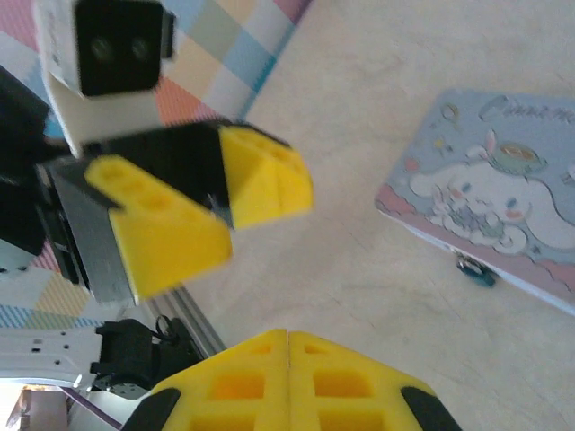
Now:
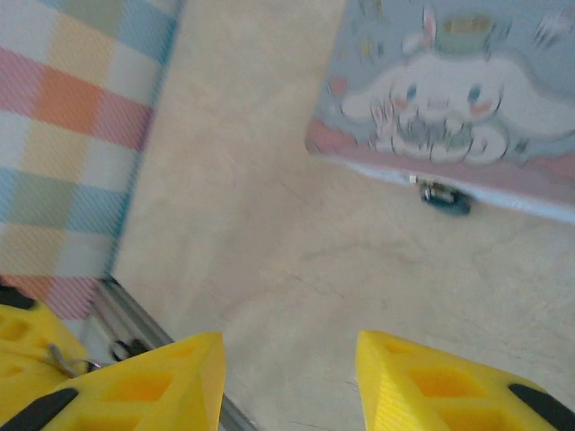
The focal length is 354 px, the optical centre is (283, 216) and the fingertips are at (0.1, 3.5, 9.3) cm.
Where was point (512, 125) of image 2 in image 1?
[532, 232]
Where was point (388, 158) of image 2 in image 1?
[438, 229]
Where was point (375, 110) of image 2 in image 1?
[436, 193]
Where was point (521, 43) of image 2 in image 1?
[551, 179]
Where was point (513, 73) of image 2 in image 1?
[540, 197]
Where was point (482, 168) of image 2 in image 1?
[506, 256]
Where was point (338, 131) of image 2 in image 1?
[403, 199]
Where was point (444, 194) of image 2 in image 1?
[475, 267]
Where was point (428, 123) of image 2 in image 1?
[473, 213]
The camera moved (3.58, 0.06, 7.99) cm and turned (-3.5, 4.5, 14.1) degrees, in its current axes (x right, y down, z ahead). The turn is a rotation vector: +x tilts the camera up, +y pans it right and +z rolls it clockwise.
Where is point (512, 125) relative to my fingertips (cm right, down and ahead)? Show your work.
Match in image 1: (532, 232)
Lens distortion: small
With the camera's turn undone = (532, 232) rotated by (3.5, -4.5, -14.1) degrees = (488, 155)
Parallax in y = 155 - 125 = 30 px
Pixels from centre = 155 - 216 = -61 px
Depth = (focal length × move down - pixels from centre × move ahead) / parallax = (354 × 0.06 - (-61) × 7.99) / 30 = (21.24 - (-487.39)) / 30 = 508.63 / 30 = 17.0 cm
Right of the camera ≈ 11.2 cm
Down from the camera ≈ -4.4 cm
From the fingertips = (right, down, depth) - fingertips = (11.2, -4.4, 17.0) - (0.1, 3.5, 9.3) = (11.1, -7.9, 7.7) cm
Is that point where the fingertips would close? no
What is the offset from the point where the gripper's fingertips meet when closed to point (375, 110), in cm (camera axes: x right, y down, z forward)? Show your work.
Match in image 1: (436, 193)
Lens distortion: small
With the camera's turn undone = (436, 193) rotated by (3.5, -4.5, -14.1) degrees = (393, 140)
Parallax in y = 140 - 110 = 30 px
Pixels from centre = 140 - 216 = -76 px
Depth = (focal length × move down - pixels from centre × move ahead) / parallax = (354 × 0.06 - (-76) × 7.99) / 30 = (21.24 - (-607.24)) / 30 = 628.48 / 30 = 20.9 cm
Right of the camera = (x - centre x) × depth / focal length = (375 - 283) × 20.9 / 354 = 5.4 cm
Down from the camera = (y - centre y) × depth / focal length = (110 - 216) × 20.9 / 354 = -6.3 cm
From the fingertips = (right, down, depth) - fingertips = (5.4, -6.3, 20.9) - (0.1, 3.5, 9.3) = (5.3, -9.8, 11.6) cm
Is that point where the fingertips would close? no
